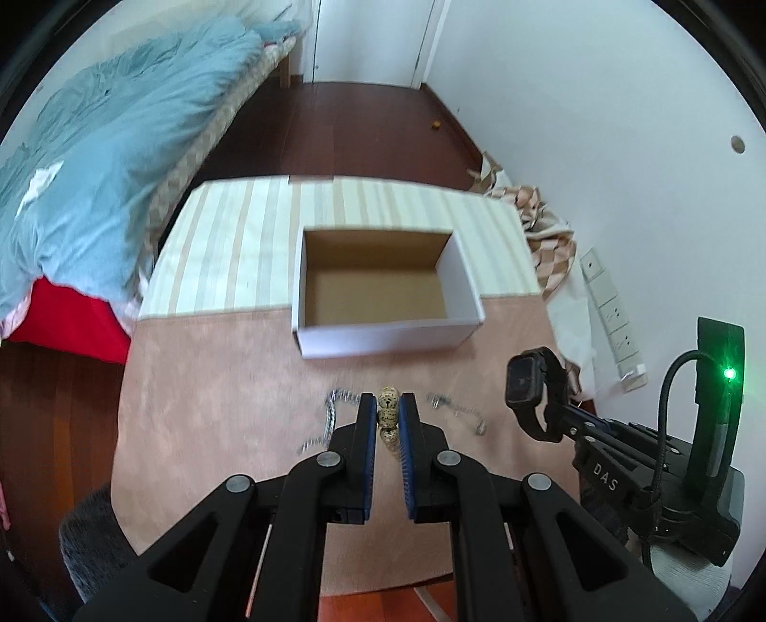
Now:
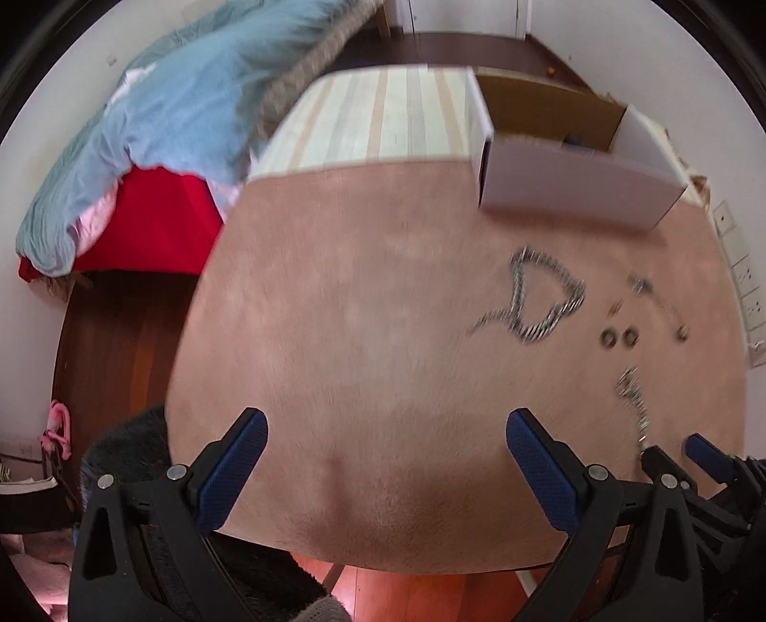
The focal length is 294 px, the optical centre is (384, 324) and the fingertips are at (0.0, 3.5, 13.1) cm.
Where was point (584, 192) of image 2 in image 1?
[384, 342]
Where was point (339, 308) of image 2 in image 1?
[216, 440]
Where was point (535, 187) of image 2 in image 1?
[342, 346]
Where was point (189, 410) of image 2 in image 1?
[133, 505]
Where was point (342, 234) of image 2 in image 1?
[211, 381]
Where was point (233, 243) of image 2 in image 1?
[137, 380]
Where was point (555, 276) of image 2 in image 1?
[360, 408]
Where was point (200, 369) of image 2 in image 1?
[134, 478]
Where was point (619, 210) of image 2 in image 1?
[422, 344]
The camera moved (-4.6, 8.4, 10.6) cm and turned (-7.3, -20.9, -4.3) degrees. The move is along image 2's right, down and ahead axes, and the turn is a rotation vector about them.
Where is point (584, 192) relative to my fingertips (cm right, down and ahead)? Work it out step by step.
Same point in image 1: (384, 342)
Lens distortion: too large to triangulate
Estimated depth: about 16.6 cm
Right of the camera: about 14.9 cm
Down from the camera: about -9.9 cm
From the fingertips = (right, down, depth) - fingertips = (14.9, -9.9, 16.6) - (0.0, 3.5, 13.1) = (14.9, -13.4, 3.5) cm
Would closing now pinch that exact spot? no
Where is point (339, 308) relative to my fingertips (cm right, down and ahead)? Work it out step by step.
Same point in image 1: (216, 440)
Lens distortion: too large to triangulate
Estimated depth: about 19.8 cm
Right of the camera = (x - centre x) * depth / focal length = (339 - 384) * 19.8 / 294 = -3.0 cm
Down from the camera = (y - centre y) * depth / focal length = (308 - 324) * 19.8 / 294 = -1.1 cm
From the fingertips = (right, down, depth) - fingertips = (-3.0, -1.1, 19.8) - (0.0, 3.5, 13.1) = (-3.0, -4.6, 6.7) cm
Would closing now pinch that exact spot? no
